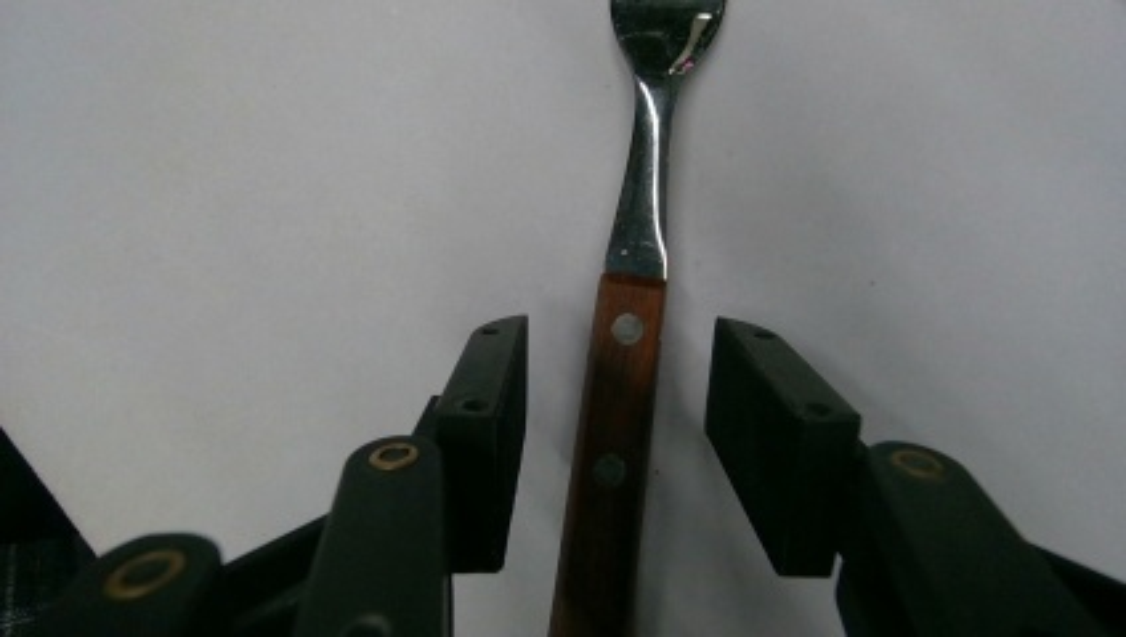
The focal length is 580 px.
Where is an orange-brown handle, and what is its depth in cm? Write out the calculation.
Location: (593, 609)
Opposite edges: (576, 454), (647, 461)
Size in pixels = √((647 - 576)² + (461 - 454)²) = 71 px
Physical size ≈ 1.1 cm
Depth = focal length · physical size / size in pixels = 580 · 1.1 / 71 = 9.0 cm
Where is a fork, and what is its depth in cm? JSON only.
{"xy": [662, 27], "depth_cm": 11.6}
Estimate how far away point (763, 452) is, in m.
0.076
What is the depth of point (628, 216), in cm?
11.4
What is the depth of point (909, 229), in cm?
11.3
